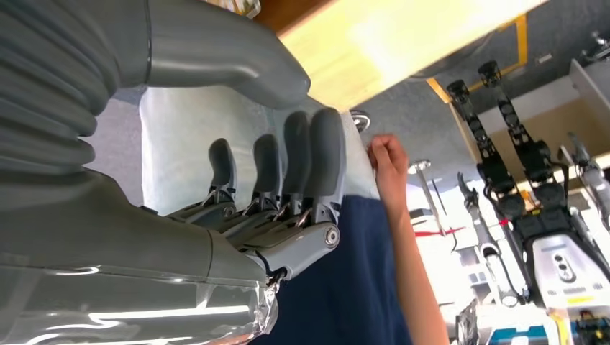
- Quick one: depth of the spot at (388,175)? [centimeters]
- Around 52 centimeters.
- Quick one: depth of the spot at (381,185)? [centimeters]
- Around 52 centimeters.
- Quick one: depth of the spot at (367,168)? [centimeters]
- Around 52 centimeters.
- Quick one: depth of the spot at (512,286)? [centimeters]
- Around 152 centimeters.
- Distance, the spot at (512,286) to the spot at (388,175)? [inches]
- Around 57 inches.
